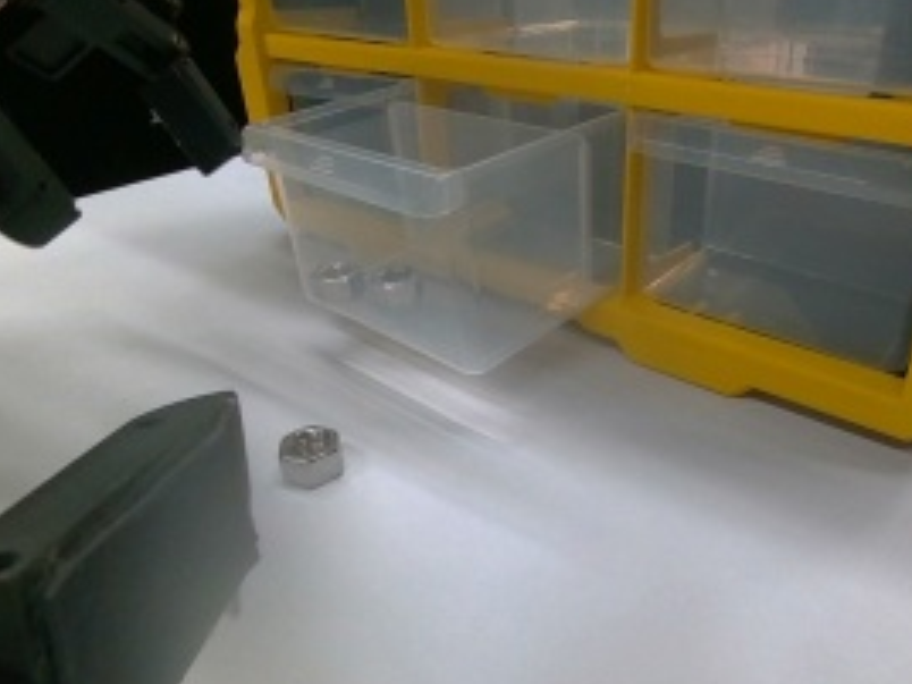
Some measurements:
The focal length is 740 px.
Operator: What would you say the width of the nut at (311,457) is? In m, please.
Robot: ~0.021m
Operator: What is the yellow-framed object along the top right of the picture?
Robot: It is a storage organizer with see-through drawers.
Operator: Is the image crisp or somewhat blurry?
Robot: Somewhat blurry
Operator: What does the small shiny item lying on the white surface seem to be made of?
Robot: Silvery metal
